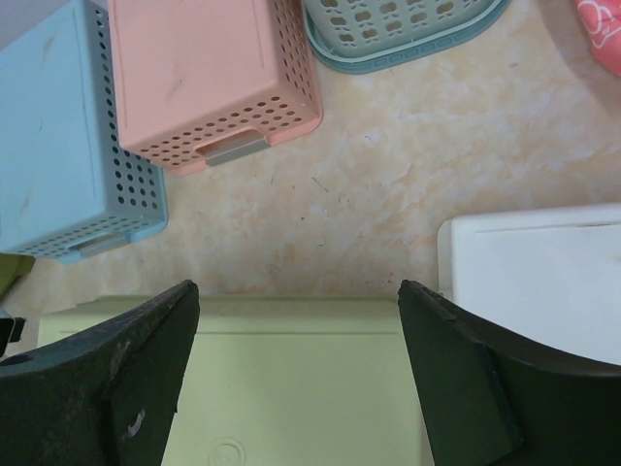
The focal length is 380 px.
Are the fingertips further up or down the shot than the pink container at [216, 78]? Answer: down
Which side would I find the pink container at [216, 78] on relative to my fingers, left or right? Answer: left
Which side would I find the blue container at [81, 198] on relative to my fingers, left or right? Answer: left
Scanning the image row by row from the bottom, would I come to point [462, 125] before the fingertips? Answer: no
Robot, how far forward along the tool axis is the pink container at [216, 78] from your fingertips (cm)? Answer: 25.4
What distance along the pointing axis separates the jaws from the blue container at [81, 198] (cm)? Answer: 21.3
